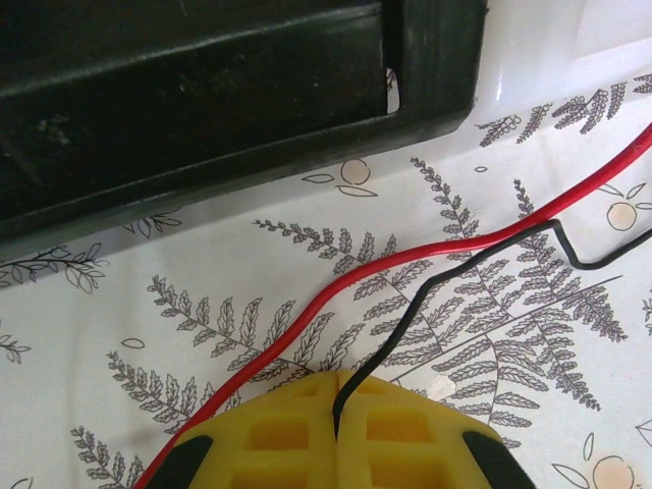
[request] What's the z-distance of point (x=453, y=123) from the camera, in inches? Number only.
[reply] 3
[request] Point (x=35, y=144) or point (x=514, y=403): which one is nearer the camera?
[reply] point (x=35, y=144)
[request] Camera-to-point (x=222, y=249) range, in inches? Number only.
[reply] 4
[request] In this picture, how far from the camera is point (x=438, y=164), in inches? Number only.
[reply] 4
[request] What's the distance between point (x=35, y=144) and point (x=444, y=155), in inches? Number only.
[reply] 3
